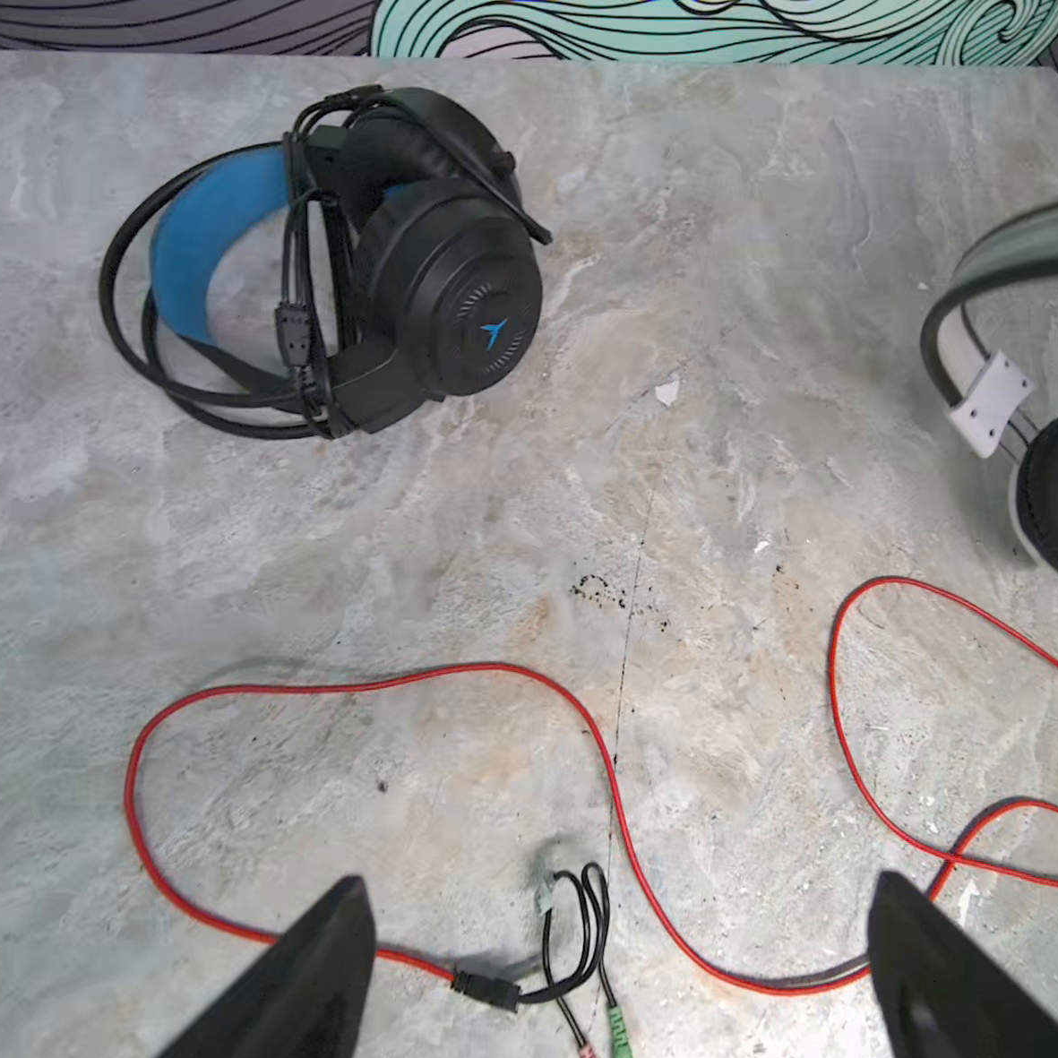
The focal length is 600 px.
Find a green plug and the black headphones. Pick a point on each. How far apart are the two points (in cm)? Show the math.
Green plug: at (617, 1020), depth ≈ 26.4 cm
Black headphones: at (444, 195), depth ≈ 28.7 cm
Offset across the image ≈ 36.0 cm
Depth offset = 28.7 − 26.4 = 2.3 cm
Distance = √(offset across the image² + depth offset²) = √(36.0² + 2.3²) = 36.1 cm
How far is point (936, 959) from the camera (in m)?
0.073
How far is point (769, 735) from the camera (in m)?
0.327
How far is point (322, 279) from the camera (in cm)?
37.6
